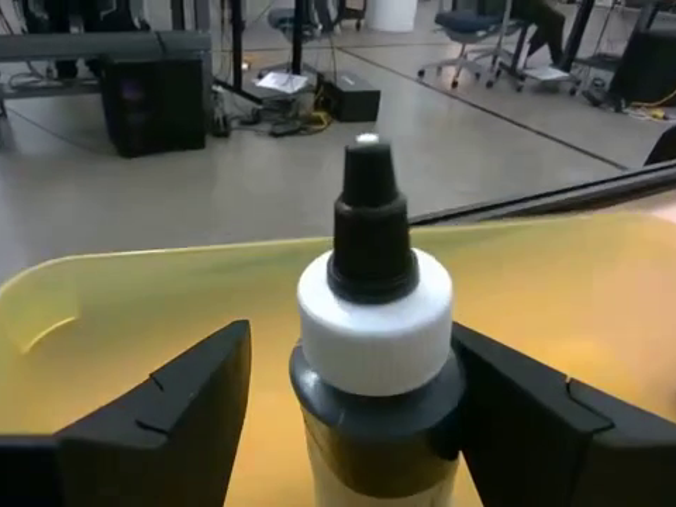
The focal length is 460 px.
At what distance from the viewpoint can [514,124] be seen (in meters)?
3.35

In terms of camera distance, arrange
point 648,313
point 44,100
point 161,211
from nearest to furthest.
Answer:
point 648,313 < point 161,211 < point 44,100

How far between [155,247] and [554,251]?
1.72m

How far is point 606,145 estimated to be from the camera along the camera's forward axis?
3121 millimetres

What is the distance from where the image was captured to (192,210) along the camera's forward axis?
197.8 cm

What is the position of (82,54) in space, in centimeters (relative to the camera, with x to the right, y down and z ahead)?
(-124.9, -97.4, 213.1)

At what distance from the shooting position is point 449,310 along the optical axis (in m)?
0.08

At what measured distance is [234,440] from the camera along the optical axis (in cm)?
8.8

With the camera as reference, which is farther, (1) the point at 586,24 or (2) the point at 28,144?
(1) the point at 586,24

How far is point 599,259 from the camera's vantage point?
22.5 cm

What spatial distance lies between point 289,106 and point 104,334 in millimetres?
3132

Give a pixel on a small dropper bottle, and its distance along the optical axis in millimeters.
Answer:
(373, 304), 75 millimeters

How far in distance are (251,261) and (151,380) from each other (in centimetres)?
9.9

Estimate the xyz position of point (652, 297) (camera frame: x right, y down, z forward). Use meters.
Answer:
(0.146, 0.021, 0.223)

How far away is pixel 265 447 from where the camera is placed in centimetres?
17.9

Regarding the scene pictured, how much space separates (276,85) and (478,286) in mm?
3187

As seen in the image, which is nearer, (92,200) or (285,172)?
(92,200)

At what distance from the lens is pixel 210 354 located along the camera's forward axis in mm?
83
